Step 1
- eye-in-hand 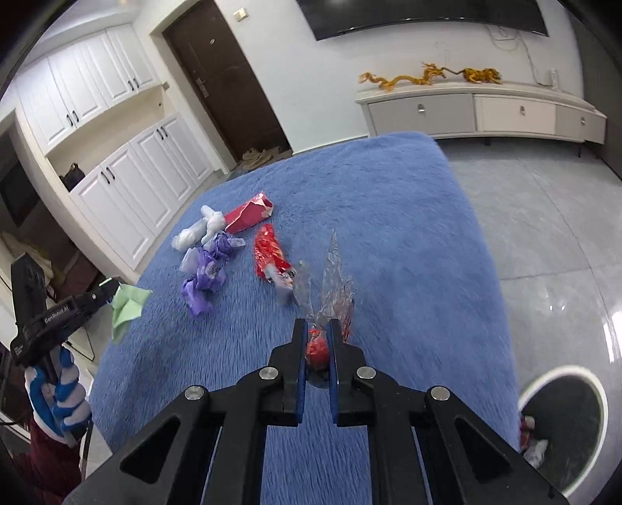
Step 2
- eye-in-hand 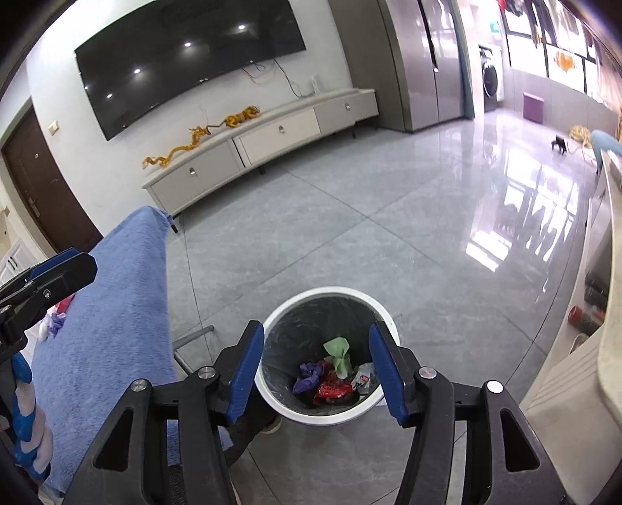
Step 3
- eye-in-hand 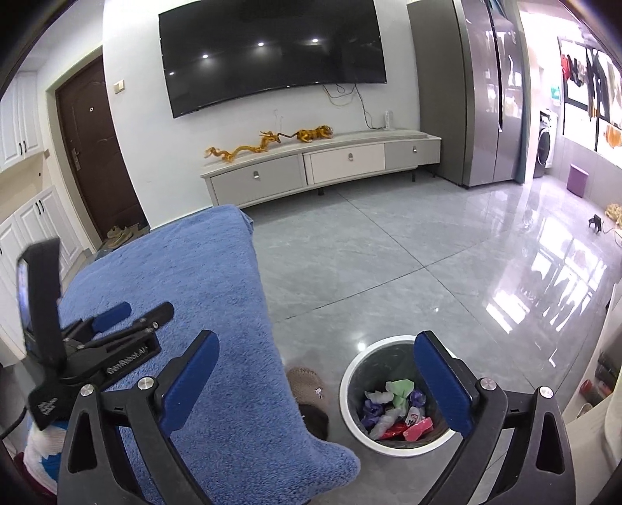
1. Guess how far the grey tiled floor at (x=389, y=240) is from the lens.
117 centimetres.
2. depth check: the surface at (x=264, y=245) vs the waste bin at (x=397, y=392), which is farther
The surface at (x=264, y=245).
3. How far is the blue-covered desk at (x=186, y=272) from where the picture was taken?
37 centimetres.
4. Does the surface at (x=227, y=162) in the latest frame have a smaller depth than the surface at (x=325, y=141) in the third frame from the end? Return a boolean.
True
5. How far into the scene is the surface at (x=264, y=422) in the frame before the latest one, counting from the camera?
43 centimetres.
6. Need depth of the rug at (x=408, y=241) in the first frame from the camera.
21 centimetres.
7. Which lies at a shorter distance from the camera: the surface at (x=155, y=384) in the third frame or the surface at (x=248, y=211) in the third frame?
The surface at (x=155, y=384) in the third frame.
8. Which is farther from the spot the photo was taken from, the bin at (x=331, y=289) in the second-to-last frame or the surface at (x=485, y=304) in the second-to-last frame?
The surface at (x=485, y=304) in the second-to-last frame.
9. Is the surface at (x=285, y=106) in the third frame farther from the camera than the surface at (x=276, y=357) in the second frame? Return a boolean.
True
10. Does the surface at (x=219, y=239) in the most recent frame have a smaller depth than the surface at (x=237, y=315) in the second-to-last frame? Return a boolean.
True
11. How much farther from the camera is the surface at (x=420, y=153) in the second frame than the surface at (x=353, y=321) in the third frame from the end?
112 centimetres.
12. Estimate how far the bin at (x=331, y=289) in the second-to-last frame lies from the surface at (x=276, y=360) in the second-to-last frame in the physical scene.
17 centimetres.
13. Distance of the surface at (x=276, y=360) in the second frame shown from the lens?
43 centimetres.
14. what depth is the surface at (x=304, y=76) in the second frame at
147 centimetres.
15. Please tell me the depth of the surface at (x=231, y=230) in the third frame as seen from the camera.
46 centimetres.
